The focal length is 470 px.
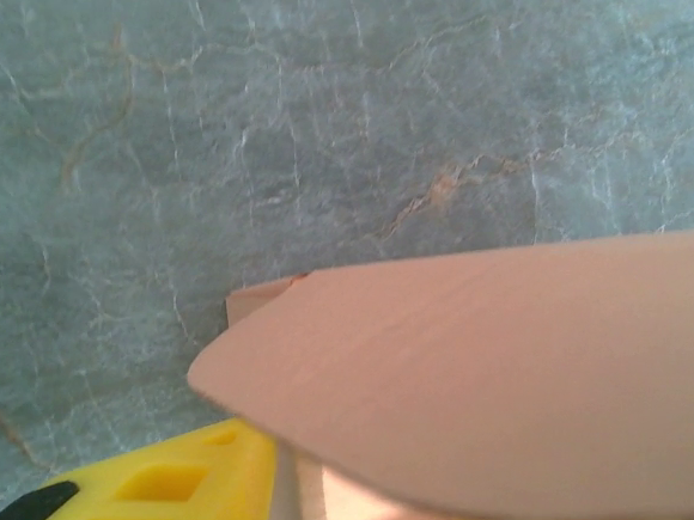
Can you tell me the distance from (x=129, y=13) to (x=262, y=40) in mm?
37

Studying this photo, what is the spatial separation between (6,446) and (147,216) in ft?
0.195

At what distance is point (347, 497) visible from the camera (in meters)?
0.149

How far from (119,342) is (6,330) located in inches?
0.91

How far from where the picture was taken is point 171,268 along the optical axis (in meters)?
0.124

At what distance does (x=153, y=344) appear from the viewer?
0.396 feet

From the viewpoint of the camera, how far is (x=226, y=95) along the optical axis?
13.5 centimetres

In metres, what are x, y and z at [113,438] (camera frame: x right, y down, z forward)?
(-0.057, 0.043, 0.114)

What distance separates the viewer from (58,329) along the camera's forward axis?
0.109 meters

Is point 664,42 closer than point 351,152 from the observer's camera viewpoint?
No

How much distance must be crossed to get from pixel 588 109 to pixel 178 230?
226 millimetres

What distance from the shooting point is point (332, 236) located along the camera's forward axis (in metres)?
0.153

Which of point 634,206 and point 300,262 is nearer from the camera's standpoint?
point 300,262

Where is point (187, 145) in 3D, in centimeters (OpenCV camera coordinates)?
(-4.3, -3.1, 12.8)

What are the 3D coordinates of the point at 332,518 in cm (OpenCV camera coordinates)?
(-0.5, 8.0, 14.5)

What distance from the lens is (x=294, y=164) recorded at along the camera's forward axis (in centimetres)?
14.6

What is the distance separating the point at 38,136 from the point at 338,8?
0.334ft

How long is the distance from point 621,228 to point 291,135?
0.687ft

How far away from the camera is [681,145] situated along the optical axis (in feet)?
1.041

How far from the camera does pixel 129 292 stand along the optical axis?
0.118 metres

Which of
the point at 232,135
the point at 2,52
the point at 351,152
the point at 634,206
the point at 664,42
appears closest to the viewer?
the point at 2,52

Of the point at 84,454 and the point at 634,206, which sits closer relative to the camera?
the point at 84,454

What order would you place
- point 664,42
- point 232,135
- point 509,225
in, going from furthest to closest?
point 664,42 > point 509,225 > point 232,135
